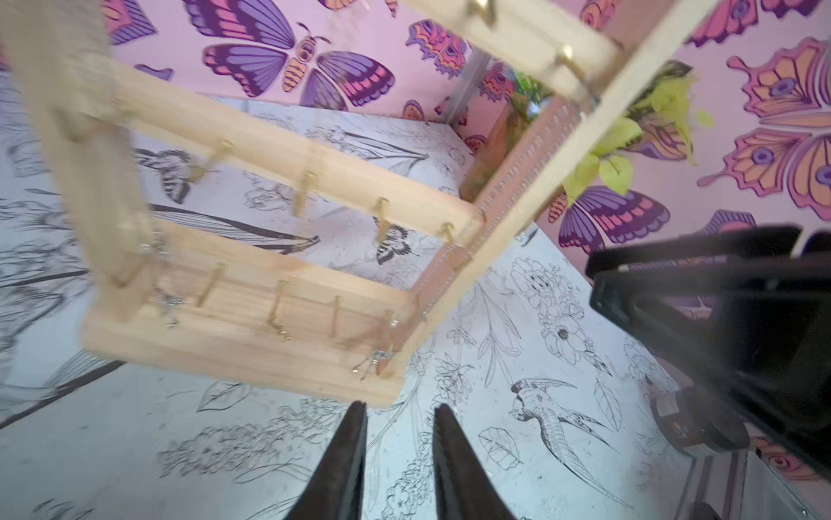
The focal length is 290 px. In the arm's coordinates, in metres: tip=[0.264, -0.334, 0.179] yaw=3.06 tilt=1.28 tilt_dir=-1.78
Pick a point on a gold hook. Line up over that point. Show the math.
Gold hook: pixel (229, 145)
Where the gripper would land: (305, 499)
Gap right in the picture ≈ -0.090 m
Gap up in the picture ≈ 0.099 m
Picture right, in the arm's axes = (cos(yaw), sin(yaw)) = (cos(3.06), sin(3.06)) = (-0.997, 0.082)
Picture up, in the arm's axes = (-sin(yaw), cos(yaw)) = (-0.082, -0.997)
Move = gap right × picture right + gap up × picture up = -0.090 × (-0.997, 0.082) + 0.099 × (-0.082, -0.997) = (0.082, -0.106) m
Goal = tip + move = (0.264, -0.334) + (0.082, -0.106) = (0.346, -0.440) m
Distance to move = √(0.082² + (-0.106)²) = 0.134 m
Lined up already (within 0.02 m)? 0.134 ≥ 0.02, so no
